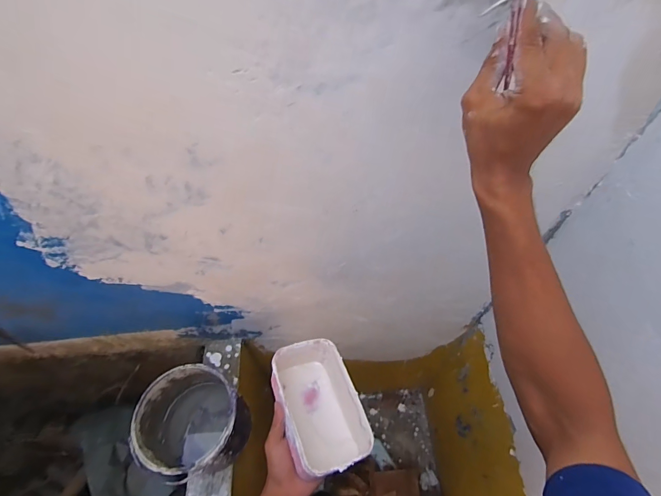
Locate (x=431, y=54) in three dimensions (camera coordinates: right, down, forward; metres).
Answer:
(0.100, -0.191, 0.351)

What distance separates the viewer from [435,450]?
1.380 meters

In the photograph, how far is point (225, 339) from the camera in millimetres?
916

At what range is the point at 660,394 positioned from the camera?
0.435 metres

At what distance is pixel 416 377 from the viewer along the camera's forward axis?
4.994ft

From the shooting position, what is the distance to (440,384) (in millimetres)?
1329

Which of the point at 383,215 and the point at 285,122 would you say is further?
the point at 383,215

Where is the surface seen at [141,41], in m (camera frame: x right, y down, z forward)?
(-0.172, -0.189, 0.332)

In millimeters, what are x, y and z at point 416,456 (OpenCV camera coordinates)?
(353, 852, 1435)

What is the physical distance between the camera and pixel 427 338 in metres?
1.033

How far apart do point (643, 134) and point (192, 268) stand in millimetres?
704

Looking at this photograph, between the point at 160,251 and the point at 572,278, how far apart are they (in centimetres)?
67.8

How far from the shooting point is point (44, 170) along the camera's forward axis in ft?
1.464

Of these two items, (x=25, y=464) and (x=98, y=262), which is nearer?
(x=98, y=262)

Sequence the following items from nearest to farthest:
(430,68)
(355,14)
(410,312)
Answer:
(355,14) < (430,68) < (410,312)

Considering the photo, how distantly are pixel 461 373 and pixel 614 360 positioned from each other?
0.631 m

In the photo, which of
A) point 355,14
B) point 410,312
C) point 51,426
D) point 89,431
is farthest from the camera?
point 51,426

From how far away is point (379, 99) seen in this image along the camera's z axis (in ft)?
1.272

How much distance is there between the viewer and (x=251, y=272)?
0.676 m

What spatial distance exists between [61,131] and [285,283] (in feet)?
1.368

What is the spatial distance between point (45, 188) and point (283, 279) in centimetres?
38.0

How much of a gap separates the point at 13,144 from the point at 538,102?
1.753 ft

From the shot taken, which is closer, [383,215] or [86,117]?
[86,117]
